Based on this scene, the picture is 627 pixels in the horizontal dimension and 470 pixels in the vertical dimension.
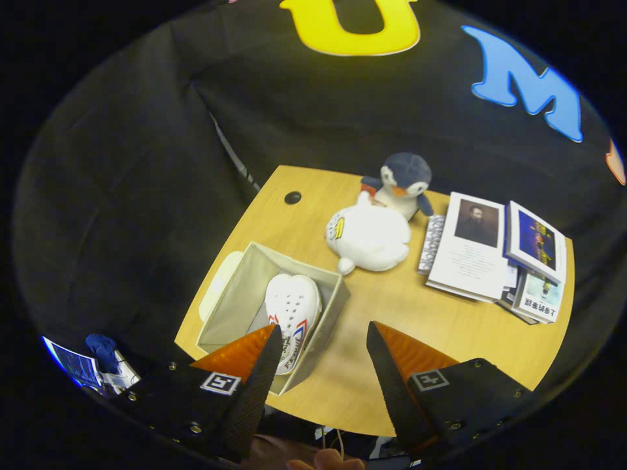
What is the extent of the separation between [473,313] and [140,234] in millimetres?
1112

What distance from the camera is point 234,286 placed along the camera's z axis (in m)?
0.376

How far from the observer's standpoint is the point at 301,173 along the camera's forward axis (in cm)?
75.4

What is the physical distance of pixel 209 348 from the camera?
316 mm

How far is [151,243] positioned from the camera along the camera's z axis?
70.0 centimetres

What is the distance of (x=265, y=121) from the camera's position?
63.2 centimetres

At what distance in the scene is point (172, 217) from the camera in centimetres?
75.4

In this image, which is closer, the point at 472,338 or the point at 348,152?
the point at 472,338

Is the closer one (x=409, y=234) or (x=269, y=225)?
(x=409, y=234)

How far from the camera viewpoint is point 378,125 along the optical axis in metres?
0.474

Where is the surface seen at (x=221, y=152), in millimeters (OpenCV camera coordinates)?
(-412, -425, 831)

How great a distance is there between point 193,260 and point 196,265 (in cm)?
3.3

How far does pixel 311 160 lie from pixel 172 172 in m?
0.555

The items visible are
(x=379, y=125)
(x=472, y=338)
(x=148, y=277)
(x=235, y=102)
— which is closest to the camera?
(x=472, y=338)

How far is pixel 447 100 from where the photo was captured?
1.014 ft

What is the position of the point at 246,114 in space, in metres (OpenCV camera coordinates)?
(-0.244, -0.497, 0.627)

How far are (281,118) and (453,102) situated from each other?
1.669 feet

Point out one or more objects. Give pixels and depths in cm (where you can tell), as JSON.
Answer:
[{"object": "white perforated shoe", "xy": [291, 310]}, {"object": "wooden table", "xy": [396, 307], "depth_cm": 41.9}, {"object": "grey fabric storage box", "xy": [232, 287], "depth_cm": 37.1}, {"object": "white plush toy", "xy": [368, 236], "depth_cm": 40.7}, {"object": "blue penguin plush", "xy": [403, 183], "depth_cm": 36.6}]
